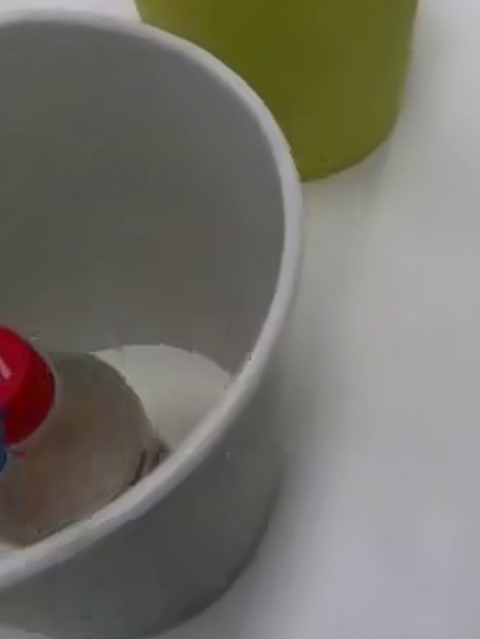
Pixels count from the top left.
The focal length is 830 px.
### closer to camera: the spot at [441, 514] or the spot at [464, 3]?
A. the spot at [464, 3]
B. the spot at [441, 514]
B.

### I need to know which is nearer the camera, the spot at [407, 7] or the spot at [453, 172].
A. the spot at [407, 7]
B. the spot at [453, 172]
A.

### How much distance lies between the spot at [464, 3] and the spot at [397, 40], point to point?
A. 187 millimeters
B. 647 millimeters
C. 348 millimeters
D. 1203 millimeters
A.

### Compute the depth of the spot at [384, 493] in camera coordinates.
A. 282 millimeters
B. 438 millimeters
B.

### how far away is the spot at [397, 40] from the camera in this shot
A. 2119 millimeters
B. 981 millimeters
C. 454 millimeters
C.

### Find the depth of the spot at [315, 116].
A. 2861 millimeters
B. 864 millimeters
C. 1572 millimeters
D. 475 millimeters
D.

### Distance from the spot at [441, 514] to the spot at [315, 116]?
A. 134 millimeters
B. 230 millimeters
B.

